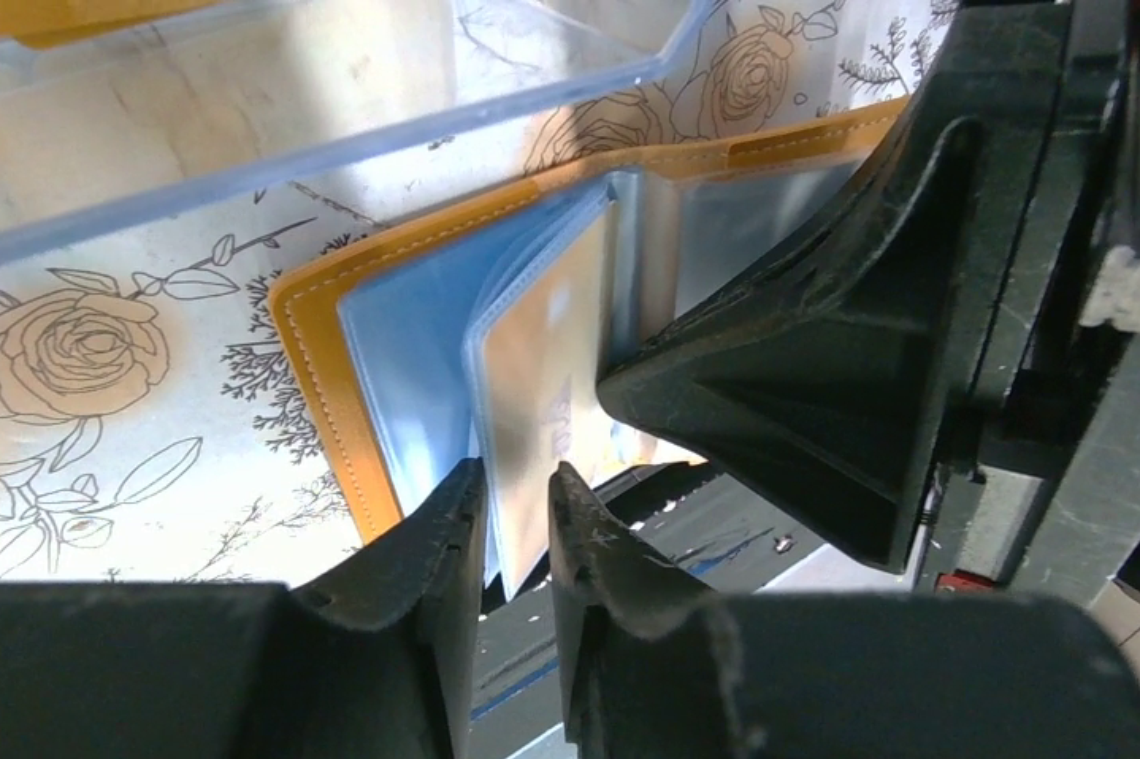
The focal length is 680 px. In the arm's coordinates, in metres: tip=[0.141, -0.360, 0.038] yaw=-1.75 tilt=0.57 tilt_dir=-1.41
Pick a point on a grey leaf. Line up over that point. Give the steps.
Grey leaf: pixel (168, 463)
Going straight down, the gripper lands at: (490, 442)
Gap right in the picture: about -0.064 m
Gap up in the picture: about 0.011 m, after correcting for the viewing angle (in raw pixels, the point is below the landing spot)
Picture right, in the arm's axes = (cos(yaw), sin(yaw)) = (cos(-1.75), sin(-1.75)) = (-0.178, -0.984)
Picture up, in the arm's axes = (-sin(yaw), cos(yaw)) = (0.984, -0.178)
Move = gap right * picture right + gap up * picture up = -0.064 * (-0.178, -0.984) + 0.011 * (0.984, -0.178) = (0.022, 0.061) m
Target = tip + move = (0.141, -0.360) + (0.022, 0.061) = (0.163, -0.299) m
Length of the move = sqrt(0.022^2 + 0.061^2) = 0.065 m
Lined up already (within 0.02 m)? 0.065 >= 0.02, so no
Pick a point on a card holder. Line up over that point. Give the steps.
Card holder: pixel (673, 175)
Going straight down, the gripper lands at: (490, 442)
Gap right in the picture: about 0.046 m
Gap up in the picture: about 0.052 m
Picture right, in the arm's axes = (cos(yaw), sin(yaw)) = (cos(-1.75), sin(-1.75)) = (-0.178, -0.984)
Picture up, in the arm's axes = (-sin(yaw), cos(yaw)) = (0.984, -0.178)
Move = gap right * picture right + gap up * picture up = 0.046 * (-0.178, -0.984) + 0.052 * (0.984, -0.178) = (0.043, -0.055) m
Target = tip + move = (0.141, -0.360) + (0.043, -0.055) = (0.184, -0.415) m
Length of the move = sqrt(0.043^2 + (-0.055)^2) = 0.070 m
Lined up already (within 0.02 m)? 0.070 >= 0.02, so no
